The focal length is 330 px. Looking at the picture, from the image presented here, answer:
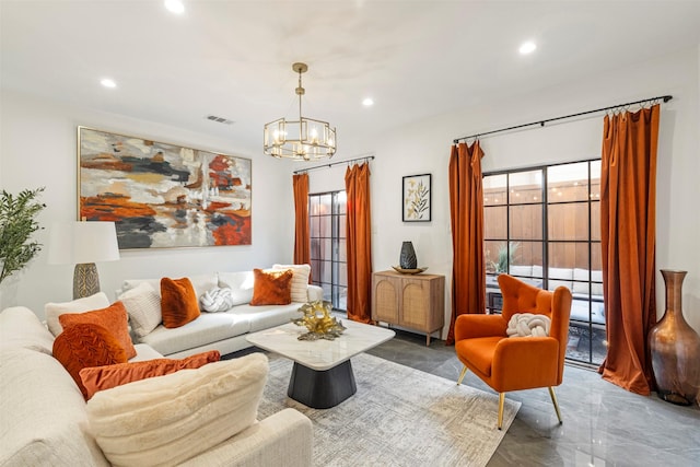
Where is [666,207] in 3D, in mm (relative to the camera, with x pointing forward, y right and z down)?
(2699, 2629, -218)

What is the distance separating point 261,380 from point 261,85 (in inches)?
111

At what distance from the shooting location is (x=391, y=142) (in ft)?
14.9

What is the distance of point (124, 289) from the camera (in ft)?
10.4

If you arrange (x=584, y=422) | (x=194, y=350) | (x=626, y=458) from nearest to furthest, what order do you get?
(x=626, y=458)
(x=584, y=422)
(x=194, y=350)

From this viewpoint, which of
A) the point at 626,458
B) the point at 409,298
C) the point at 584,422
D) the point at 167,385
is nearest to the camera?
the point at 167,385

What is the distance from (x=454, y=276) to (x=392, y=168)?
169 centimetres

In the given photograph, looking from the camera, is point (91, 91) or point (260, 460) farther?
point (91, 91)

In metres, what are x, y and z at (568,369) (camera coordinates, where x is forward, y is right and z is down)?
(3.12, 2.10, 1.30)

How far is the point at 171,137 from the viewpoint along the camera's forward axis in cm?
433

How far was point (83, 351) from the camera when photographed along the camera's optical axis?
1.46 m

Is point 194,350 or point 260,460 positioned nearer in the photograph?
point 260,460

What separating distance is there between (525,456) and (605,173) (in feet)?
7.94

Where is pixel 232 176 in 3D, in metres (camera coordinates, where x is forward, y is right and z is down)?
(4.99, -1.80, -0.87)

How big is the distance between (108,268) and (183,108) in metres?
2.05

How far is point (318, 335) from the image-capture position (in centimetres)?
270

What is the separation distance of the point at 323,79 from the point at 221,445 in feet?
9.46

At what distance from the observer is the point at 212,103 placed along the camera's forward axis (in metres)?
3.58

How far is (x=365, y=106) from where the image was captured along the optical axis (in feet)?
12.1

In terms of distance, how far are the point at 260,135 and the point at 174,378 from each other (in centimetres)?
413

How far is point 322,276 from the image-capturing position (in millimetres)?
5602

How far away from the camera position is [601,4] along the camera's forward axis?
6.84ft
